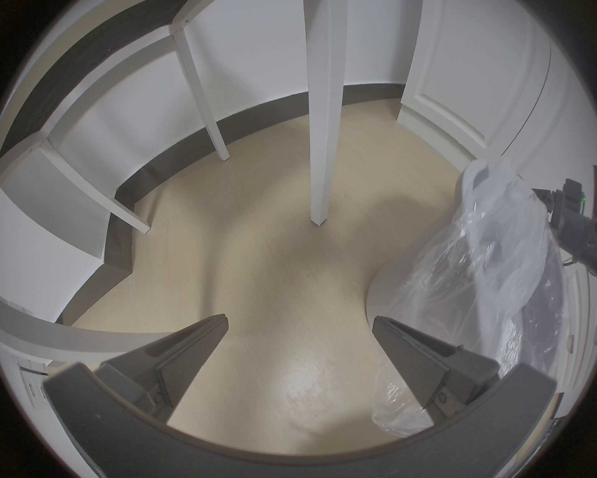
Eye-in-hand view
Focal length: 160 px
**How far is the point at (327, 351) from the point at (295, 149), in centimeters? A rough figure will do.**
50 cm.

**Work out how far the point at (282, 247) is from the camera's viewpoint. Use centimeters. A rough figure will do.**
32 cm.

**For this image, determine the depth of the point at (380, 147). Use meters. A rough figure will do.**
0.43 m.

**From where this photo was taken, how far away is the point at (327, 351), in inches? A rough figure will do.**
9 in.

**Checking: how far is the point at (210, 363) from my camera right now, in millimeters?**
235 mm.

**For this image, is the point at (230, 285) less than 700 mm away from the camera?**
Yes.

